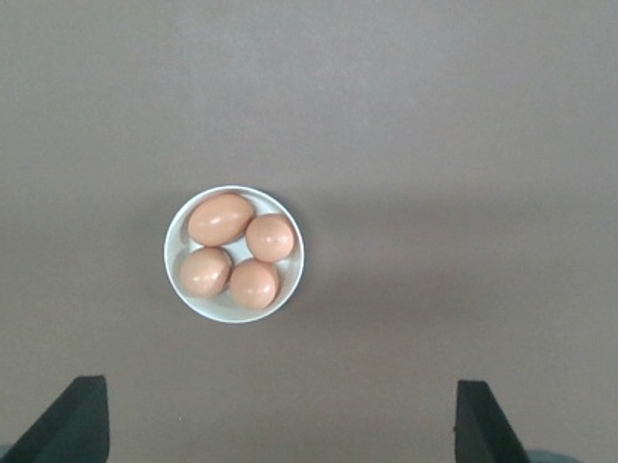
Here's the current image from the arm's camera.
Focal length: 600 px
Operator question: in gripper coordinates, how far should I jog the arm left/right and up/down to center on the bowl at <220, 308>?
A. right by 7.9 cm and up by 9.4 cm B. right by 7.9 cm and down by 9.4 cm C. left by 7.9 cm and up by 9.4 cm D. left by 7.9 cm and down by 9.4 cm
D
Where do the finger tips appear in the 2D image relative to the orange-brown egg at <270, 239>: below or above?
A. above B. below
B
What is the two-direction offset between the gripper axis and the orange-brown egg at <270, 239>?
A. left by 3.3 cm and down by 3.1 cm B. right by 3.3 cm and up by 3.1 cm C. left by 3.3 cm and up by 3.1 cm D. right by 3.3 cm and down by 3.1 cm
A
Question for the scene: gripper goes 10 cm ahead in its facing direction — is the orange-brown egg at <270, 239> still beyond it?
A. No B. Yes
B
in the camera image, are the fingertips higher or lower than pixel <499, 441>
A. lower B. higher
B
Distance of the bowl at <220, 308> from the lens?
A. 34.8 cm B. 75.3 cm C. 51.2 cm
C
